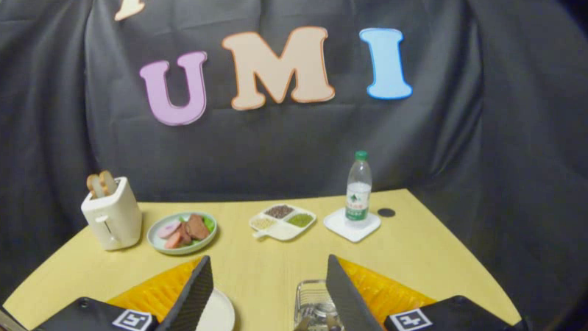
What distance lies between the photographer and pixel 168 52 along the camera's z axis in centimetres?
73.5

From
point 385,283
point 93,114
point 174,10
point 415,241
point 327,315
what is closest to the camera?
point 385,283

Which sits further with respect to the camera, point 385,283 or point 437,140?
point 437,140

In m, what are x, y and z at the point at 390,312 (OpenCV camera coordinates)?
(0.043, 0.071, 0.078)

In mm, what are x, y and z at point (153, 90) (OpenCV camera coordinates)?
(-538, -339, 780)

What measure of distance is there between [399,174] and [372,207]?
0.781 ft

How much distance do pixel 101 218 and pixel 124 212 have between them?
0.077 meters

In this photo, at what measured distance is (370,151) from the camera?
84.4 centimetres

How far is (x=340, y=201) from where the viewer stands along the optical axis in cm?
77.9

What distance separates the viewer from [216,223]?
2.079 ft

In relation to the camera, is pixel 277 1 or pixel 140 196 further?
pixel 140 196

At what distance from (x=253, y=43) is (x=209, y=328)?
3.021ft

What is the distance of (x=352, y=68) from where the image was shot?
76.1 cm

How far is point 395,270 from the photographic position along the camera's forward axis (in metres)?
0.437

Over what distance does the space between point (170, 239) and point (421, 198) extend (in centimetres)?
89.5

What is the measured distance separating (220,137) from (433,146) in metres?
0.803

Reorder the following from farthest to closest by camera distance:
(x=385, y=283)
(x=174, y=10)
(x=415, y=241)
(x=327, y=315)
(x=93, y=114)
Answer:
(x=93, y=114) > (x=174, y=10) > (x=415, y=241) > (x=327, y=315) > (x=385, y=283)

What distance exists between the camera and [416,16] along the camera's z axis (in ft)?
2.205

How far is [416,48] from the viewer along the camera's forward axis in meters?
0.717

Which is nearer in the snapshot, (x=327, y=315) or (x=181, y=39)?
(x=327, y=315)

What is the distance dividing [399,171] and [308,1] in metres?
0.799

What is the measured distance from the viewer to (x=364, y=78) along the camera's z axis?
0.770 metres

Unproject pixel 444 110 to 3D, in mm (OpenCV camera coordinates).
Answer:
(574, -240, 768)
